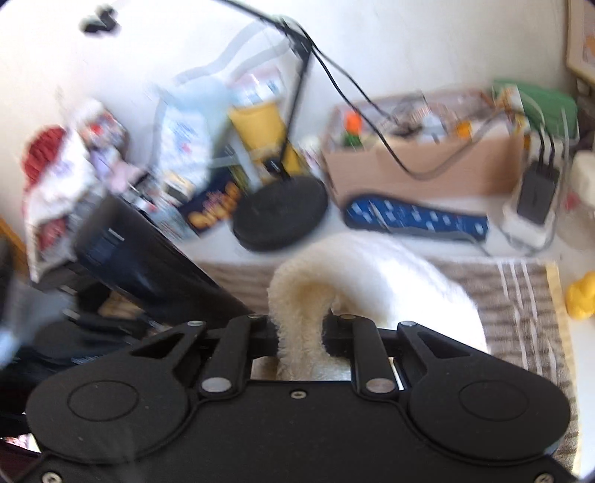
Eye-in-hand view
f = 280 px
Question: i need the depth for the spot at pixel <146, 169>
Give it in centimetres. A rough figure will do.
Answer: 64 cm

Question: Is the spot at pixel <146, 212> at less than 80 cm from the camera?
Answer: yes

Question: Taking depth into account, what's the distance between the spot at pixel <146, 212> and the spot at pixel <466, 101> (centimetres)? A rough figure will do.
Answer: 61 cm

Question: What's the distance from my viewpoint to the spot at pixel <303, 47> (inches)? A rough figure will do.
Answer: 12 in

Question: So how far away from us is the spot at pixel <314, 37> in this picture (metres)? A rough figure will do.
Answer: 0.37 m

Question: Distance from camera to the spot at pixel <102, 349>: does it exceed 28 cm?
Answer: no

